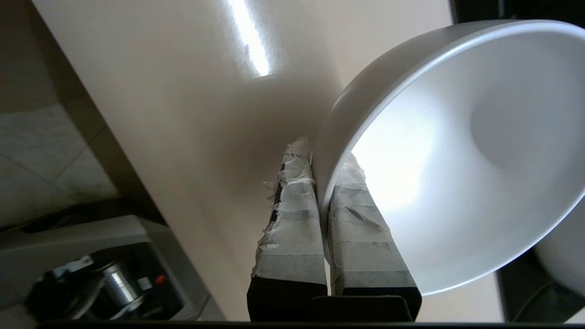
**Is the separation between the spot at pixel column 276, row 148 and the camera under 10 cm?
A) No
B) Yes**
A) No

**Answer this for the image: the spot at pixel column 524, row 97 closer to the camera than the spot at pixel column 380, row 20?
A) Yes
B) No**
A) Yes

**Camera-to-spot at pixel column 258, row 33 range?
A) 19.2 cm
B) 13.5 cm**
A) 19.2 cm

**How far off is the spot at pixel column 513, row 174 from whoever took this picture?
A) 8.3 cm
B) 35.3 cm
C) 4.0 cm
D) 17.1 cm**
D) 17.1 cm

**What's the distance from my viewpoint to the spot at pixel column 457, row 239?
A) 9.1 cm
B) 18.3 cm
C) 36.7 cm**
B) 18.3 cm

**Can you tell how far the spot at pixel column 52, row 240 is from the camera?
A) 54.5 cm
B) 115.7 cm
C) 79.4 cm**
C) 79.4 cm

**Not the pixel distance, the real one: how far is the spot at pixel column 513, row 174 from the spot at pixel column 258, row 33?
A) 17.9 cm
B) 9.6 cm**
A) 17.9 cm

